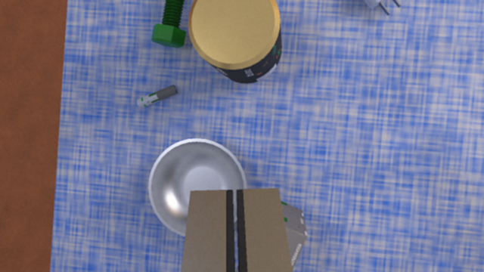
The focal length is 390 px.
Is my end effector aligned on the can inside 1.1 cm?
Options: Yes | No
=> No
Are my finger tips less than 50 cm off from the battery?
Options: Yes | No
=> Yes
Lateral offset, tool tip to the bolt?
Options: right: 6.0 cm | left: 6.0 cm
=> left: 6.0 cm
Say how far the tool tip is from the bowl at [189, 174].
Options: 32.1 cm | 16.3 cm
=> 32.1 cm
